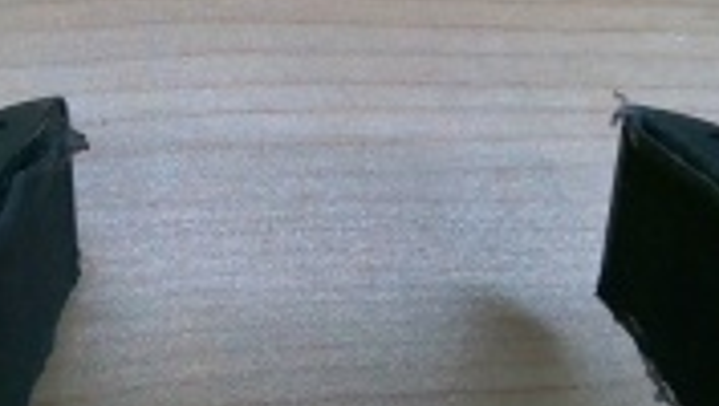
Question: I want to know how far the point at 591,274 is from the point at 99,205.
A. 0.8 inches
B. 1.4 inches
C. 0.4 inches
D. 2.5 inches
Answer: D. 2.5 inches

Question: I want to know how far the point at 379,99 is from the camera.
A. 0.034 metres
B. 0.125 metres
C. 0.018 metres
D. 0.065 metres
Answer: B. 0.125 metres

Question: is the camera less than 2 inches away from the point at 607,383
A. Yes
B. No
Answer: B. No

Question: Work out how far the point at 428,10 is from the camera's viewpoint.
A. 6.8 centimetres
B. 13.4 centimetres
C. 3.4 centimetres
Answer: B. 13.4 centimetres

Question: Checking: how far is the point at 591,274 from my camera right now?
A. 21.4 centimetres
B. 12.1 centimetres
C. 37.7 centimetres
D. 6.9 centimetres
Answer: B. 12.1 centimetres

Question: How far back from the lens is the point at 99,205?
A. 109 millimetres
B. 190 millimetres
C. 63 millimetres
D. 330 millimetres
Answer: A. 109 millimetres

